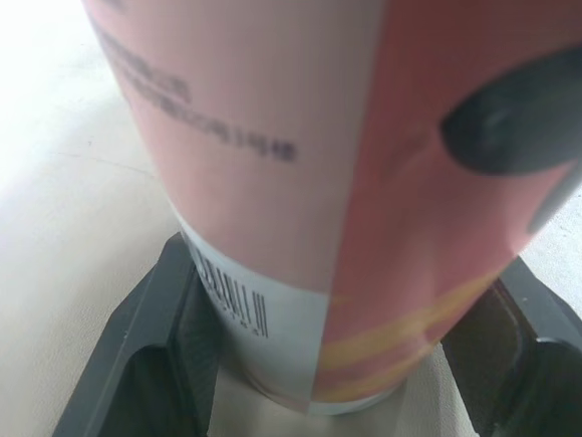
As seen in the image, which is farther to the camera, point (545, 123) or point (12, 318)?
point (12, 318)

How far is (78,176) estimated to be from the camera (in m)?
0.12

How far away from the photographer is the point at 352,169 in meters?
0.04

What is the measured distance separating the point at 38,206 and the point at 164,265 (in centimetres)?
7.0

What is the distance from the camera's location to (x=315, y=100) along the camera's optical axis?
0.04 m

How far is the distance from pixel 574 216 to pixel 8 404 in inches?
5.80

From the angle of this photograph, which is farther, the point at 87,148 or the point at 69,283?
the point at 87,148

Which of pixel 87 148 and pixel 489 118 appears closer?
pixel 489 118

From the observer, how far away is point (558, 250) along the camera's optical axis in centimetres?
10.3

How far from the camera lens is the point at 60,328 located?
0.09 meters

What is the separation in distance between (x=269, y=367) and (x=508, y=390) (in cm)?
3.9

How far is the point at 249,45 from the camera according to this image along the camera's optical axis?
3.4cm

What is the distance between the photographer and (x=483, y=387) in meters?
0.07

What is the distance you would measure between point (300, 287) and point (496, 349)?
0.04 meters

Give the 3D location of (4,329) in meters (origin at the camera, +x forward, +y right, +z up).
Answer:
(0.093, -0.069, -0.026)

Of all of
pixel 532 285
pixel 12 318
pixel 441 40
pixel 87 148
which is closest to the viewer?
pixel 441 40

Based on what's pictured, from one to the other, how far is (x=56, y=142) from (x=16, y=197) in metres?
0.02

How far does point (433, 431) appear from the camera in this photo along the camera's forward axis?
79 mm

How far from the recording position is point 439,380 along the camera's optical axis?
0.08 metres

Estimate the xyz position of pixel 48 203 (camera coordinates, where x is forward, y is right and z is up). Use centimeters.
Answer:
(11.5, -7.1, 0.4)

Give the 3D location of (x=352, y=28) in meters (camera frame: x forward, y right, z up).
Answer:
(0.032, 0.005, 0.015)

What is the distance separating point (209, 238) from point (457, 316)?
0.136ft

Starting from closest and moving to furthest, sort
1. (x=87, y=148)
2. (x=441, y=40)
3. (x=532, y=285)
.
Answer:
(x=441, y=40)
(x=532, y=285)
(x=87, y=148)
